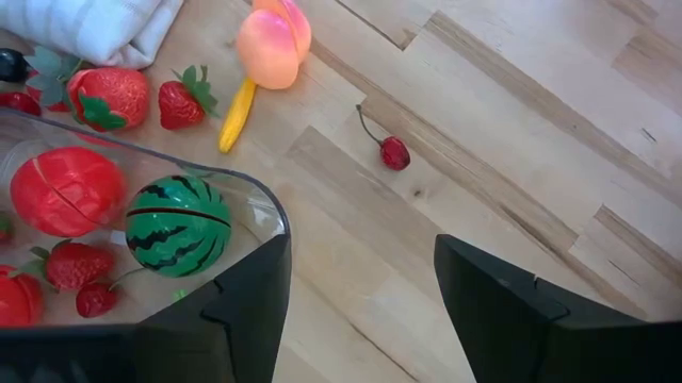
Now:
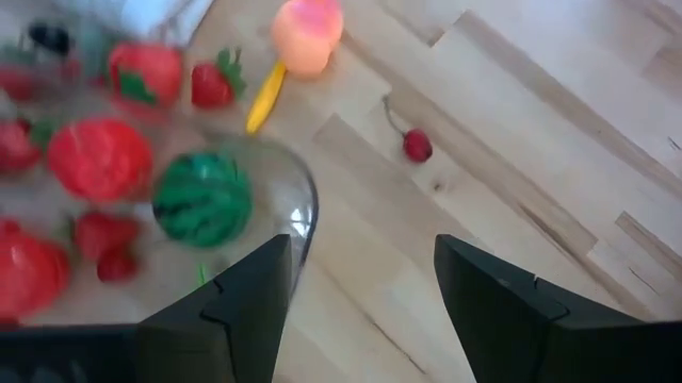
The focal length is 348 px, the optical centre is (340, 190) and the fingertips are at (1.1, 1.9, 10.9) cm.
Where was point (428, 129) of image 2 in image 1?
[405, 135]
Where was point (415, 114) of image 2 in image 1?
[390, 121]
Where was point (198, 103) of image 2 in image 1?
[168, 124]
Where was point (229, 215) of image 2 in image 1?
[207, 241]
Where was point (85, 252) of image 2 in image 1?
[60, 285]
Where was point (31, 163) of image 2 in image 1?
out of view
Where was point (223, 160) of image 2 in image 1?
[195, 185]
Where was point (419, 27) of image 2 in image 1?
[389, 30]
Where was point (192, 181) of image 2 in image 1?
[165, 209]
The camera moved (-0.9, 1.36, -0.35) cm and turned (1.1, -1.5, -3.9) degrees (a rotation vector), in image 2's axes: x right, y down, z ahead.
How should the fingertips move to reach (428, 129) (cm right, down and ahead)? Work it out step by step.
In image 1: (405, 135)
Lens distortion: small
Corrected for the turn = (405, 135) rotated by (-1.1, 1.5, 3.9) degrees = (418, 146)
Disparity in y = 146 - 129 = 17 px
Pixels from centre = 146 - 190 = -44 px
Depth = (focal length * move down - pixels from centre * move ahead) / disparity = (348 * 1.36 - (-44) * (-0.35)) / 17 = (473.28 - 15.4) / 17 = 457.88 / 17 = 26.9 cm
Right of the camera = (x - centre x) * depth / focal length = (428 - 340) * 26.9 / 348 = 6.8 cm
Down from the camera = (y - centre y) * depth / focal length = (129 - 190) * 26.9 / 348 = -4.7 cm
Offset = (right, down, depth) - fingertips = (6.8, -4.7, 26.9) - (1.1, 1.9, 10.9) = (5.7, -6.6, 16.0) cm
Between the fingers? no
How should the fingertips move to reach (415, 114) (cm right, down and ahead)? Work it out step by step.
In image 1: (390, 121)
Lens distortion: small
Corrected for the turn = (390, 121) rotated by (-1.1, 1.5, 3.9) degrees = (403, 132)
Disparity in y = 132 - 114 = 18 px
Pixels from centre = 132 - 190 = -58 px
Depth = (focal length * move down - pixels from centre * move ahead) / disparity = (348 * 1.36 - (-58) * (-0.35)) / 18 = (473.28 - 20.3) / 18 = 452.98 / 18 = 25.2 cm
Right of the camera = (x - centre x) * depth / focal length = (415 - 340) * 25.2 / 348 = 5.4 cm
Down from the camera = (y - centre y) * depth / focal length = (114 - 190) * 25.2 / 348 = -5.5 cm
Offset = (right, down, depth) - fingertips = (5.4, -5.5, 25.2) - (1.1, 1.9, 10.9) = (4.3, -7.4, 14.3) cm
Between the fingers? no
